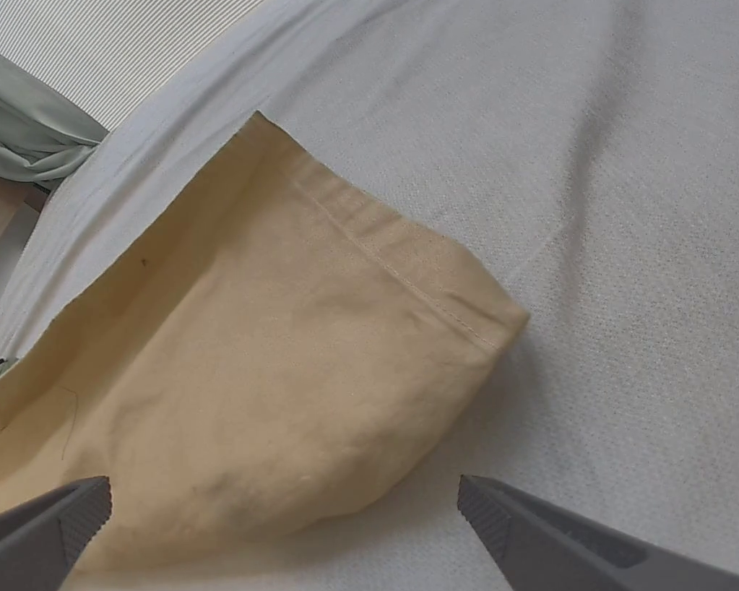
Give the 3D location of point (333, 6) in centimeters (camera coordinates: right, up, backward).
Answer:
(-3.0, 37.8, -41.7)

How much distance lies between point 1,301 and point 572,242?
1.104 metres

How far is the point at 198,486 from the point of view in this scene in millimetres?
125

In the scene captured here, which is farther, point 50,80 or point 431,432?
point 50,80

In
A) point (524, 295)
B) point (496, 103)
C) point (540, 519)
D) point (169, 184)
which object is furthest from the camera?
point (169, 184)

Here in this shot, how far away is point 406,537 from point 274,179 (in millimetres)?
212

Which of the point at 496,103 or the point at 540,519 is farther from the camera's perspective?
the point at 496,103

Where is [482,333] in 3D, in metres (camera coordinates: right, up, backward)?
(0.035, -0.012, -0.118)

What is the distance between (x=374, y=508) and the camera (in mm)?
123

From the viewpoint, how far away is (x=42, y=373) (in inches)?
8.85

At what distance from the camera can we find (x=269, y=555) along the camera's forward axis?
12.9cm

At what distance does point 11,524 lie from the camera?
43mm

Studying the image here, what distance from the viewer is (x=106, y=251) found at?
0.376 metres

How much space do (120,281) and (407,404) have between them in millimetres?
224

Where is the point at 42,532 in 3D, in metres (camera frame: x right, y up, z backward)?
(-0.060, -0.048, -0.047)

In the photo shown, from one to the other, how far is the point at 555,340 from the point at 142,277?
25.1cm

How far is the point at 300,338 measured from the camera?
0.518 ft

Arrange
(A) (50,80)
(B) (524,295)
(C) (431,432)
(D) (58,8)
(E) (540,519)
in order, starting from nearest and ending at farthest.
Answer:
(E) (540,519)
(C) (431,432)
(B) (524,295)
(D) (58,8)
(A) (50,80)

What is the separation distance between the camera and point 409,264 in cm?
14.7

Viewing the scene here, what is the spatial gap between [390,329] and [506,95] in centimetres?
14.9

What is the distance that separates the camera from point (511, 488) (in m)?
0.085

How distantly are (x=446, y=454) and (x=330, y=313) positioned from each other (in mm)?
72

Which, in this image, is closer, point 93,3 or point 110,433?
point 110,433
